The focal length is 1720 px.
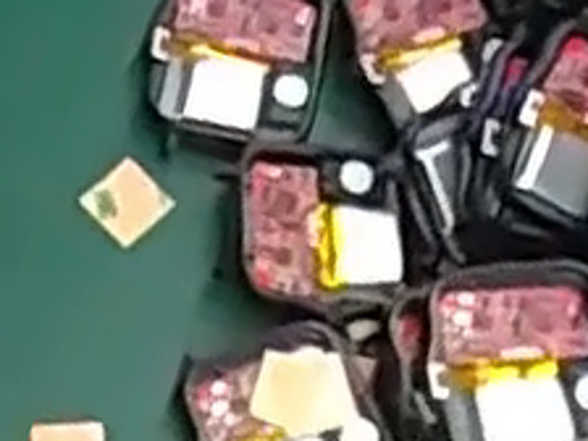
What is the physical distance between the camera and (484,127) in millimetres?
367

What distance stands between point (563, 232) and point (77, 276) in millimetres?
102

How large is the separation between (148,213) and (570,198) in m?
0.09

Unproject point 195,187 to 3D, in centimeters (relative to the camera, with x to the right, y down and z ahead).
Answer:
(-2.2, -0.7, 38.1)

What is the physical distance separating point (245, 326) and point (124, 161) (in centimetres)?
4.8

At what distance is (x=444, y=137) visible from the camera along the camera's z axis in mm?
374

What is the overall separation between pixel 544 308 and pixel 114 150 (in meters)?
0.10

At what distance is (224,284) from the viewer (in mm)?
371

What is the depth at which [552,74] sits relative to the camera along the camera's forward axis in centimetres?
36.7

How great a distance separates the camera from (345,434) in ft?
1.18

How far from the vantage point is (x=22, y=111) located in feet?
1.26

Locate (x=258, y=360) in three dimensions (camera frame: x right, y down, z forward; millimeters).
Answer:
(-7, 29, 364)

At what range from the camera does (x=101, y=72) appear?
0.39 m

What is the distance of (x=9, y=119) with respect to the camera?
38.5cm

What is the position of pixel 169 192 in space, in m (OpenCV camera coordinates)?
(-0.028, -0.006, 0.384)

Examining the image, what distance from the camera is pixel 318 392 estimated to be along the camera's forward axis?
362 millimetres
